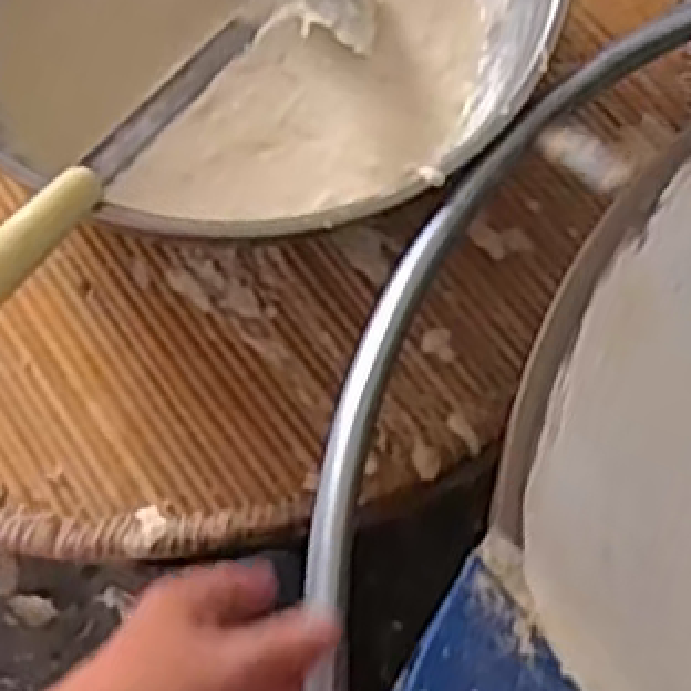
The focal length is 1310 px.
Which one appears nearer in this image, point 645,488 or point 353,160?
point 645,488

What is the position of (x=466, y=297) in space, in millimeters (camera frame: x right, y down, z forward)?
(64, -26, 702)

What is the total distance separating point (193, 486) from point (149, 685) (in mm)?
202

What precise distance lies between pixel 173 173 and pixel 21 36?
0.13 m

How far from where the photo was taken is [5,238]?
531 millimetres

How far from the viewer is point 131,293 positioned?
691 mm

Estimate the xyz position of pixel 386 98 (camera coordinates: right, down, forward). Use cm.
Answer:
(2.2, -13.5, 70.8)

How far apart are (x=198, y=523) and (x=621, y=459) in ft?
0.72

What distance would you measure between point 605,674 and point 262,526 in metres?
0.21

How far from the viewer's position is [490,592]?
48.0cm

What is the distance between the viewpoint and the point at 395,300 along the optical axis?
23.32 inches

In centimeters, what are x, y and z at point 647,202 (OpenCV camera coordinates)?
(13.1, -6.2, 57.1)

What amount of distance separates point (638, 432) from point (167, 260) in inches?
11.08

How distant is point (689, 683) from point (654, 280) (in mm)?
162

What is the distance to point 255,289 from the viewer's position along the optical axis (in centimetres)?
69.9

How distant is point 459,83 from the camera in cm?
70.9

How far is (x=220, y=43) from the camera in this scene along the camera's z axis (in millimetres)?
632

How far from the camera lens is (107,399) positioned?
2.191 feet

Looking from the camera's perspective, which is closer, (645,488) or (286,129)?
(645,488)

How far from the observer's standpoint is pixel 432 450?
0.66 metres
